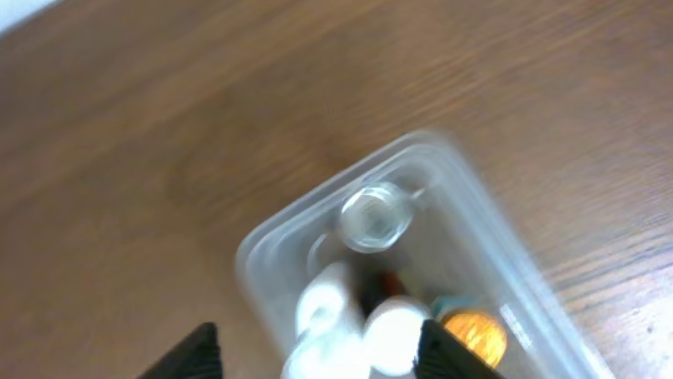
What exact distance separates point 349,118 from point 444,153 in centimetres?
7.7

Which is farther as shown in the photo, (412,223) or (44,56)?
(44,56)

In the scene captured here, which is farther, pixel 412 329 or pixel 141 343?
pixel 141 343

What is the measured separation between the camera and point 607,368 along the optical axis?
0.29 m

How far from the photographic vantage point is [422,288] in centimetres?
30.3

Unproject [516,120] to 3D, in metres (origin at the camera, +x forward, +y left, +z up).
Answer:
(0.306, -0.133, 0.051)

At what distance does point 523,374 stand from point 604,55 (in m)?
0.24

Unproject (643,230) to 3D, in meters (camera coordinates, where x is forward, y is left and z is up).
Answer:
(0.291, -0.217, -0.029)

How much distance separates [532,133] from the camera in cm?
30.4

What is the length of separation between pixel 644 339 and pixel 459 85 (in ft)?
0.73

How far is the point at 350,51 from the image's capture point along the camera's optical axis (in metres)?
0.32

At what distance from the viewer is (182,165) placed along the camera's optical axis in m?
0.33

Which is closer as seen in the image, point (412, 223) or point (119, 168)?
point (412, 223)

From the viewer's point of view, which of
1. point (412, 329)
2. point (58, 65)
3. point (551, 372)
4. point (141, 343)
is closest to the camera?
point (412, 329)

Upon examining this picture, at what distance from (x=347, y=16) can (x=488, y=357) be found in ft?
0.87

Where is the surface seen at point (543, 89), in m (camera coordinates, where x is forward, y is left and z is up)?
(0.306, -0.153, 0.074)

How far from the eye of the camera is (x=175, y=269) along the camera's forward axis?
12.77 inches

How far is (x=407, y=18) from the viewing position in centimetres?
32.1

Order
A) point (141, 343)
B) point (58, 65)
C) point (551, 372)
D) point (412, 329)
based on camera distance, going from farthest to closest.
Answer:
point (58, 65) → point (141, 343) → point (551, 372) → point (412, 329)

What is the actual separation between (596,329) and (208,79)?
1.147ft

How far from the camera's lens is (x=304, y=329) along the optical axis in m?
0.20

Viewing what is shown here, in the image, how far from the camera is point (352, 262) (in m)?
0.31
